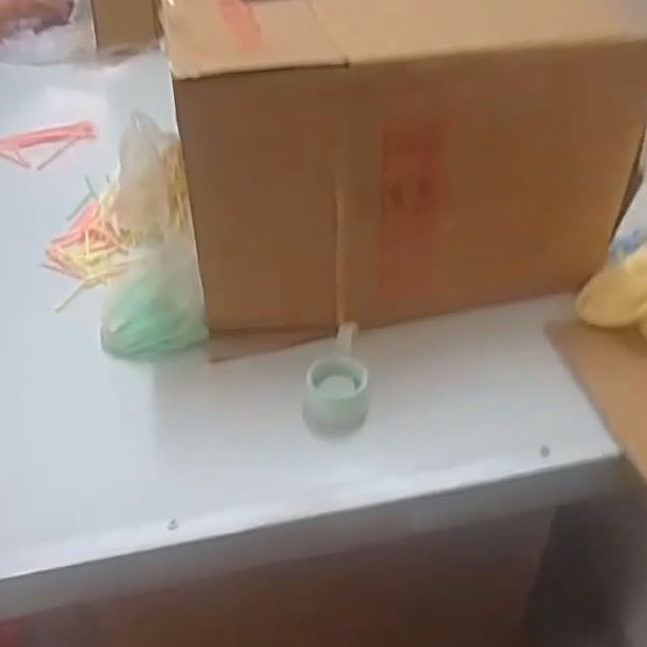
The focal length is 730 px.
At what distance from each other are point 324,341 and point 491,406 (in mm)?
161

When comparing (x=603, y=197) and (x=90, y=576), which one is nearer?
(x=603, y=197)

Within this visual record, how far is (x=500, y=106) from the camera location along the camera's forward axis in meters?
0.582

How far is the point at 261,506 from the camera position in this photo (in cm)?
58.7

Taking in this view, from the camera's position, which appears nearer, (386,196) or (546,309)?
(386,196)

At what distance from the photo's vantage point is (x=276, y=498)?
0.591 metres

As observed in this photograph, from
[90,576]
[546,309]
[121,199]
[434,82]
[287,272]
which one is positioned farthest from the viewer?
[90,576]

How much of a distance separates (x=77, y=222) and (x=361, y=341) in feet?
1.251

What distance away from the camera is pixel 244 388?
2.156ft

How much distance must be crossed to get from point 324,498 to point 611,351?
1.005 feet

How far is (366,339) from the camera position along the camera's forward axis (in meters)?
0.709

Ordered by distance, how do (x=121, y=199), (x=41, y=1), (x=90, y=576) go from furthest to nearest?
(x=41, y=1), (x=90, y=576), (x=121, y=199)

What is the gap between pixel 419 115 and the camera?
0.563 meters

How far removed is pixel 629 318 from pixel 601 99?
0.653 ft

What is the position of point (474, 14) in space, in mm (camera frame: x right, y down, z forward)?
(183, -375, 872)

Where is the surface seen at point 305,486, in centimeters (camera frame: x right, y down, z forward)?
(-1.5, 13.2, 59.7)

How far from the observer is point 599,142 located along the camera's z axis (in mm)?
619

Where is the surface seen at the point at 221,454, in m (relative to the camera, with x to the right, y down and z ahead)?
(-0.085, 0.110, 0.615)

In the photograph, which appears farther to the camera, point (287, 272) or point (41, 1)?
point (41, 1)

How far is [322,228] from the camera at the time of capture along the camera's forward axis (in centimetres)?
61.6

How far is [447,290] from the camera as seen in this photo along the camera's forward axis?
26.19 inches

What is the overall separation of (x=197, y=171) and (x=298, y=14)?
0.168 metres

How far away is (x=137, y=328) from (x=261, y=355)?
0.384ft
